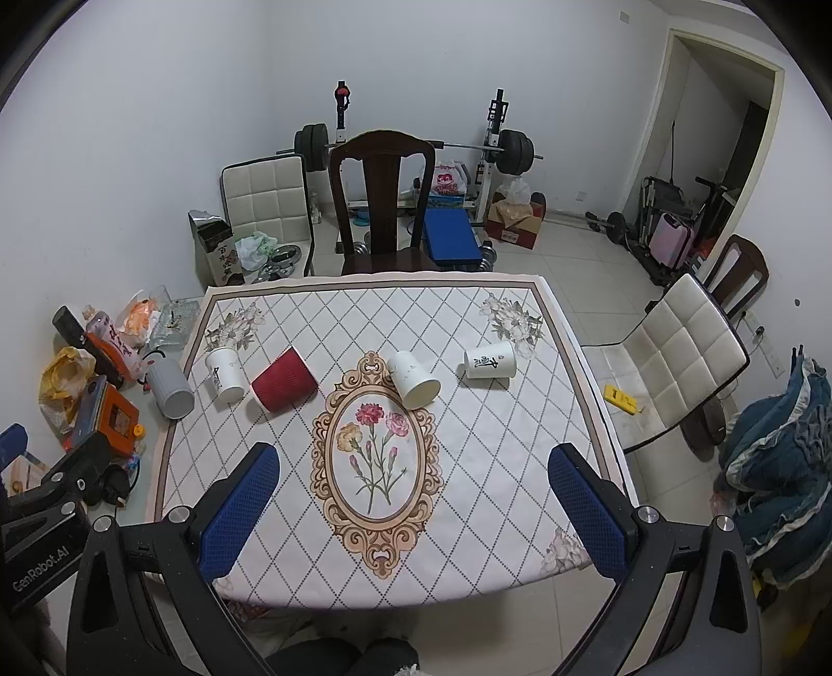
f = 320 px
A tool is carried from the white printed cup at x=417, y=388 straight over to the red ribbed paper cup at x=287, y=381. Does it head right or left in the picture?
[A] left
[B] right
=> [A]
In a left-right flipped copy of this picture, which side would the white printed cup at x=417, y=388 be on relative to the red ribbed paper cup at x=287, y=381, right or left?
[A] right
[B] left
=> [B]
